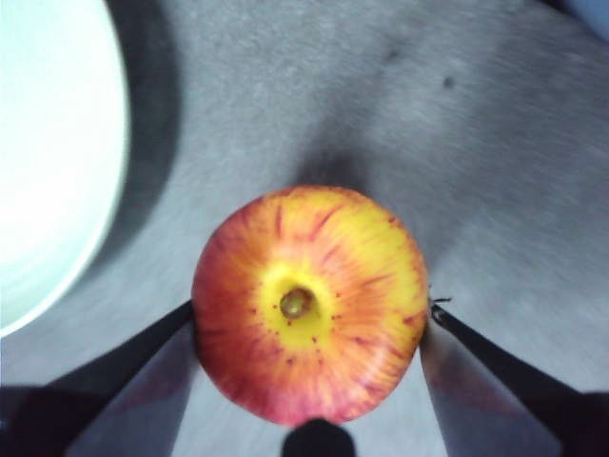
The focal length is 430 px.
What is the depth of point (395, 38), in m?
0.170
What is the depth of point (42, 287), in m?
0.175
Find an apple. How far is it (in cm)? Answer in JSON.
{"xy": [309, 285], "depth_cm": 10.9}
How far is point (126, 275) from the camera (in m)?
0.190
